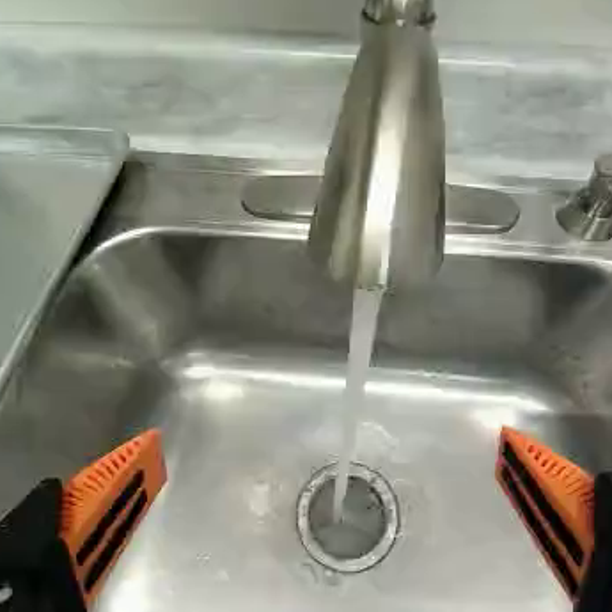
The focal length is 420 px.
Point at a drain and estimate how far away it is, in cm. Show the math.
Pixel: (352, 545)
Edge pixels: (297, 517), (398, 517)
Span in pixels = 398 - 297 = 101 px
Actual span: about 11.1 cm
Depth = focal length * actual span / span in pixels = 420 * 11.1 / 101 = 46.2 cm
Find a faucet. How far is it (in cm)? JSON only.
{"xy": [378, 210], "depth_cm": 14.3}
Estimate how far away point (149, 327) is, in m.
0.47
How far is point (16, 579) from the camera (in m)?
0.10
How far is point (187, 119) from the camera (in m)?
0.43
